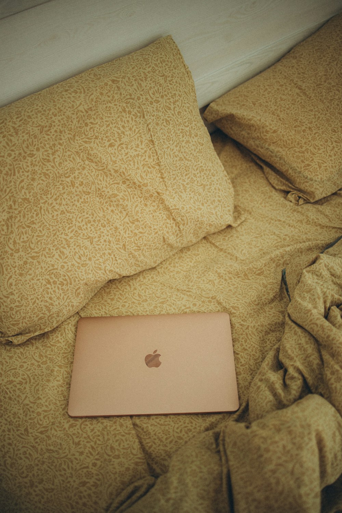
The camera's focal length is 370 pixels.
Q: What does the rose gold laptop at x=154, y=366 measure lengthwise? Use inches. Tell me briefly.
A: It measures roughly 11.9 inches.
